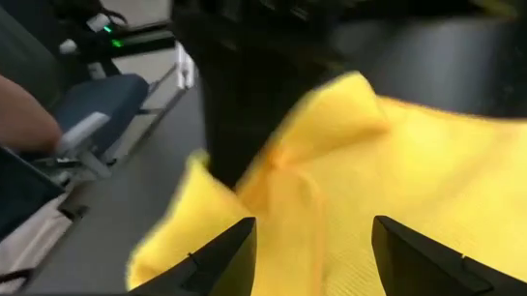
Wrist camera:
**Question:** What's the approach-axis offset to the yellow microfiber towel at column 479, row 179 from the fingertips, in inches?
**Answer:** Approx. 2.2 in.

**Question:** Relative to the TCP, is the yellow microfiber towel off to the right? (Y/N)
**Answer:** Y.

